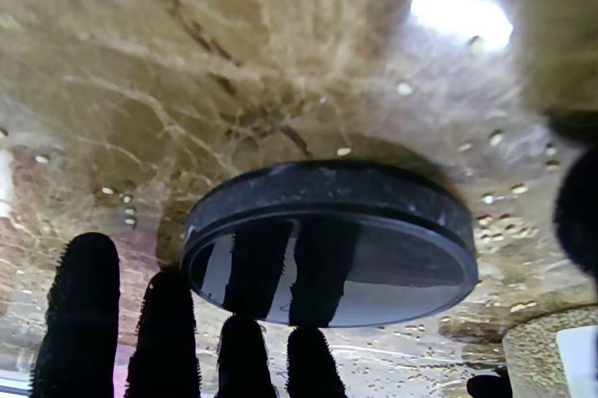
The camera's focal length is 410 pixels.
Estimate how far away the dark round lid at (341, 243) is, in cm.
10.4
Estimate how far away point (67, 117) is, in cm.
9.2
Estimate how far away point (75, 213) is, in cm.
12.7
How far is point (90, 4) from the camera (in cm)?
6.8
